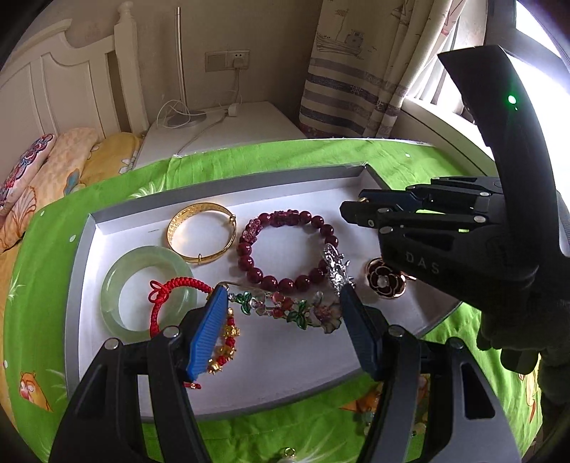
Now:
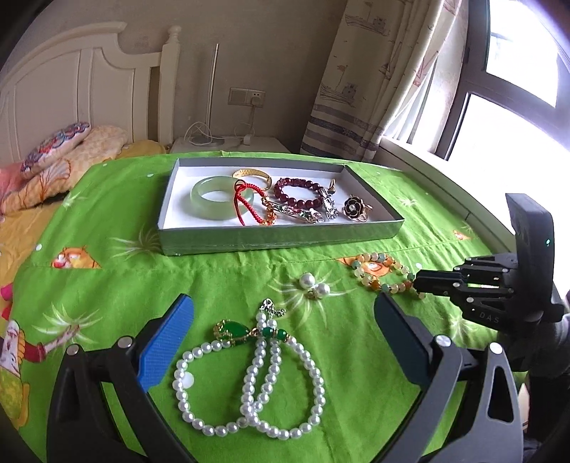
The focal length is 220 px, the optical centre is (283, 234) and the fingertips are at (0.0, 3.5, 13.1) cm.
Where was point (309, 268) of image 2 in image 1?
[295, 435]
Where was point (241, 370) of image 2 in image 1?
out of view
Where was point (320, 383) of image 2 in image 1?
out of view
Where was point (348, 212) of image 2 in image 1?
[375, 286]
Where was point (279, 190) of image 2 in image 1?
[246, 253]
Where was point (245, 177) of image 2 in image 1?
[193, 222]
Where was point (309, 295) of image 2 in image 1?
out of view
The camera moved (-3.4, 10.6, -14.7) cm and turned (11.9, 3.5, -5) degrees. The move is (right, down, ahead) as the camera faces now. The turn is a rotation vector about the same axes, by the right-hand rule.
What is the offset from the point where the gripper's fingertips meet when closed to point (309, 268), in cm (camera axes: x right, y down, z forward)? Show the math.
Same point in image 1: (295, 435)
Lens distortion: too large to triangulate
Depth by eye ≈ 21.0 cm
Right of the camera = (x - centre x) * depth / focal length = (309 - 283) * 21.0 / 220 = 2.5 cm
Down from the camera = (y - centre y) * depth / focal length = (268 - 234) * 21.0 / 220 = 3.2 cm
From the fingertips = (right, down, depth) - fingertips = (2.5, 3.2, 21.0) - (0.0, 3.5, 13.1) = (2.5, -0.3, 7.9) cm
Between the fingers? no
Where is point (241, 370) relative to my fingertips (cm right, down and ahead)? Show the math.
Same point in image 1: out of view, so can't triangulate
Depth by eye ≈ 12.4 cm
Right of the camera ≈ -2.8 cm
Down from the camera ≈ 9.1 cm
From the fingertips = (right, down, depth) - fingertips = (-2.8, 9.1, 12.4) - (0.0, 3.5, 13.1) = (-2.8, 5.6, -0.7) cm
Between the fingers? no
